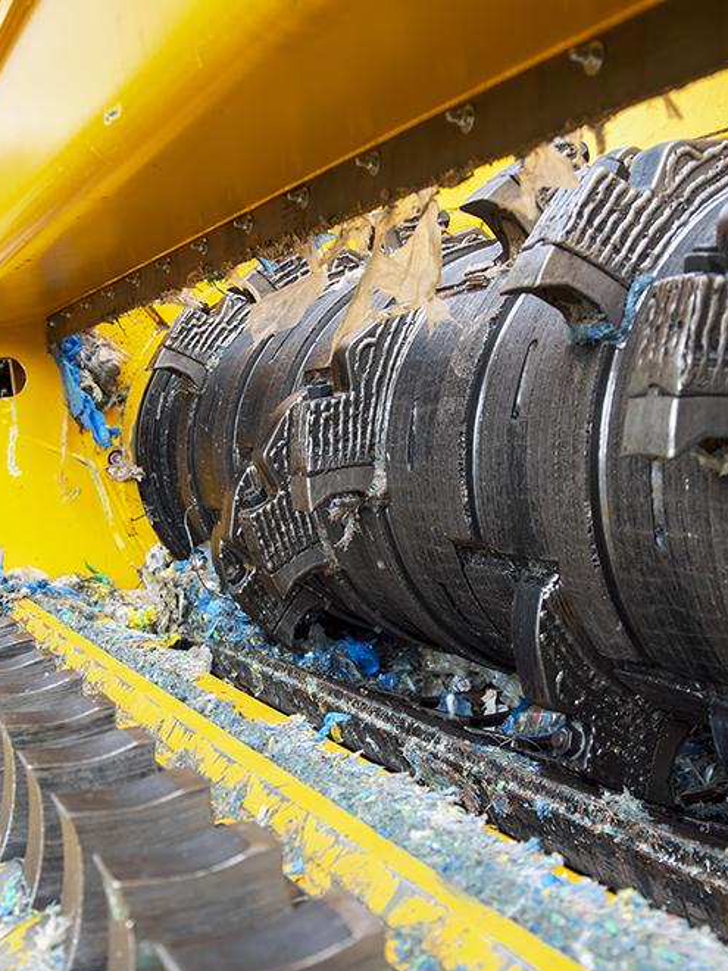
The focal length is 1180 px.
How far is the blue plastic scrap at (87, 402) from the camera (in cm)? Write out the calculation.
Edge pixels: (63, 338), (105, 450)
Actual span ≈ 32.1 cm
Span in the image = √((105 − 63)² + (450 − 338)²) = 120 px
Depth = focal length × actual span / span in the image = 1180 × 32.1 / 120 = 315.6 cm
